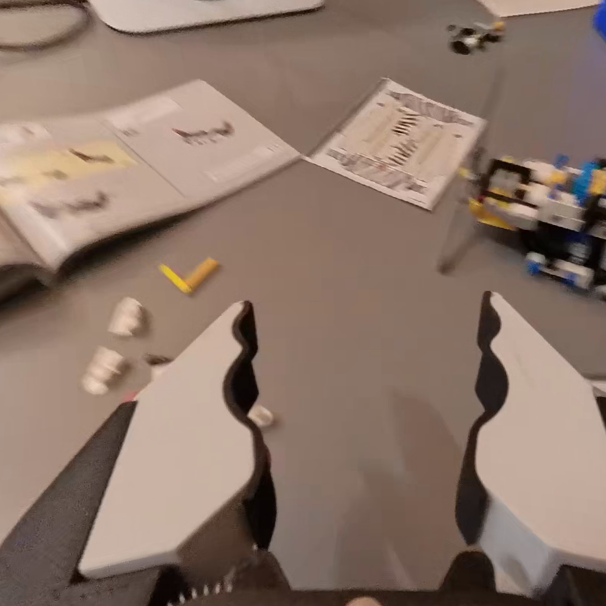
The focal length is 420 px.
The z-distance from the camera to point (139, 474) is 0.076 m.
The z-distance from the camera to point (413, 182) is 0.321 m.
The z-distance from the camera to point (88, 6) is 0.469 m.
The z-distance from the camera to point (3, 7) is 0.459 m.
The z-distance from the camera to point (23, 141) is 0.319 m.
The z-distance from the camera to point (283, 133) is 0.356 m.
